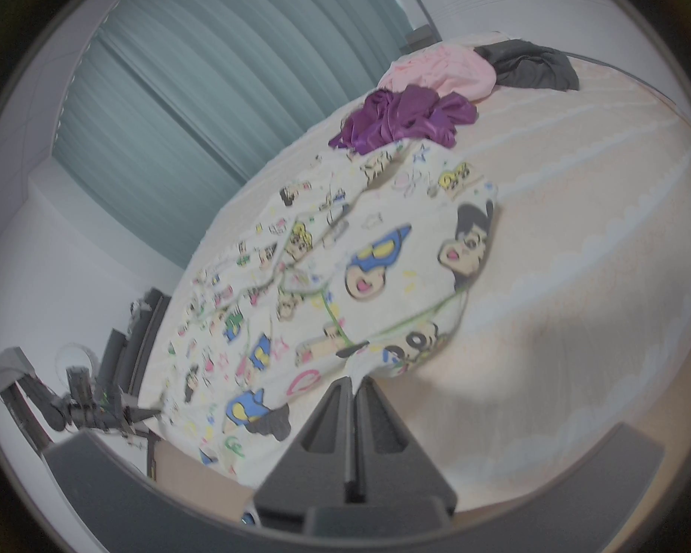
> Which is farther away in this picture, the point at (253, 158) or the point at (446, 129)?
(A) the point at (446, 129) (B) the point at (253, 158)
(B)
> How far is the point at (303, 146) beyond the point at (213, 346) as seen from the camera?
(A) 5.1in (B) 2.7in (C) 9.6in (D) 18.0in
(D)
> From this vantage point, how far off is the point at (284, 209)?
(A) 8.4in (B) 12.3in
(B)
